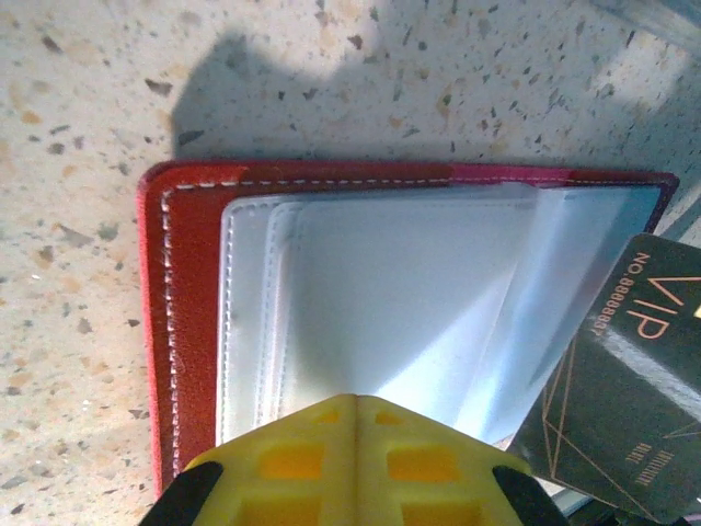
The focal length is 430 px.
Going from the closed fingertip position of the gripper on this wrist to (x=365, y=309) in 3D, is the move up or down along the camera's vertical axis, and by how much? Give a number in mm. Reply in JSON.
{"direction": "up", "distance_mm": 25}

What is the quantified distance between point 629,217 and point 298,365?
0.113 metres

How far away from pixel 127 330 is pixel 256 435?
0.092 ft

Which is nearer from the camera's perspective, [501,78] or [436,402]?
[501,78]

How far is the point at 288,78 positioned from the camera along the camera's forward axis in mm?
65

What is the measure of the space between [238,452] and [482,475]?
0.037 metres

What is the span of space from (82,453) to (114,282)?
0.119ft

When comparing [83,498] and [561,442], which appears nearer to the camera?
[83,498]

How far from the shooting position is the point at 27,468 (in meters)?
0.074

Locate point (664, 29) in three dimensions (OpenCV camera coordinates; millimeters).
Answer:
(77, -57, 103)

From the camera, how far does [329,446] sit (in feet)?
0.224

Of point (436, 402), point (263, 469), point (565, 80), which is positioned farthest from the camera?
point (436, 402)

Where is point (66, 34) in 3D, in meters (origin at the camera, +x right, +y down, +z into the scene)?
(-0.034, -0.027, 0.050)

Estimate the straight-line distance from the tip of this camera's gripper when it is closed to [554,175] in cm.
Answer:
7.6

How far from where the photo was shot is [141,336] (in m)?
0.073

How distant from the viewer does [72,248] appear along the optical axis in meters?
0.061

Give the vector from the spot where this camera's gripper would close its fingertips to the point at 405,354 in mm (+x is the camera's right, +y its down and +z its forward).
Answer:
(12, -13, 7)

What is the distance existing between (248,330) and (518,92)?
0.244ft

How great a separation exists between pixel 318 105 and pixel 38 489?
0.278 feet

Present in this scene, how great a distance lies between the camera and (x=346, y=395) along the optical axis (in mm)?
88

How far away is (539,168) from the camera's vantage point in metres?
0.103

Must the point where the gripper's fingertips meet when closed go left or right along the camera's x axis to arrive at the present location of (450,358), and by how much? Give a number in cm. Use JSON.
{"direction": "right", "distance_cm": 2.5}

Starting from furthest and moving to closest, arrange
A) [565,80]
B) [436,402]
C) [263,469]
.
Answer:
[436,402] > [565,80] > [263,469]

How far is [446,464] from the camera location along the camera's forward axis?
0.223ft

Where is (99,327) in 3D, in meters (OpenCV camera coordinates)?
(-0.041, 0.010, 0.068)

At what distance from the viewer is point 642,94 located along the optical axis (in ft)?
0.377

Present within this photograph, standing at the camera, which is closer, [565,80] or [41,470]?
[41,470]
